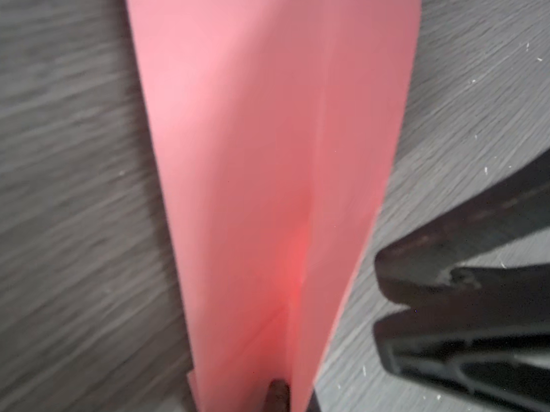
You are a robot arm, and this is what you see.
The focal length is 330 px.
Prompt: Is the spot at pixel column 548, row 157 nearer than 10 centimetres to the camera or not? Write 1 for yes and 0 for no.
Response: 1

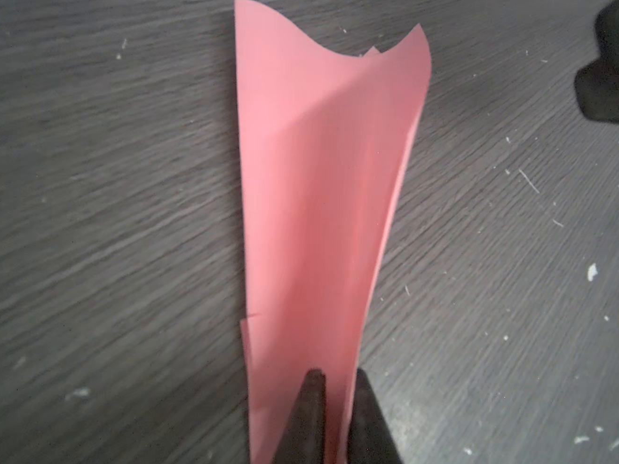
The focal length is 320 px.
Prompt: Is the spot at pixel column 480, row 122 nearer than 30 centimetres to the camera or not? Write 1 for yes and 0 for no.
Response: 1

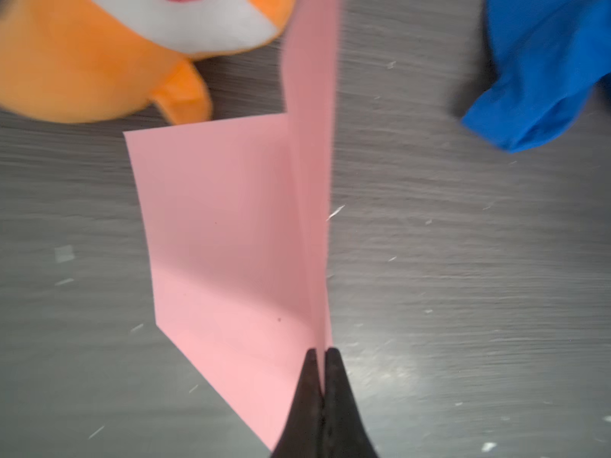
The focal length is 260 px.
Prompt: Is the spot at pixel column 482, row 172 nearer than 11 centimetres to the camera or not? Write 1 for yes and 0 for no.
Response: 0

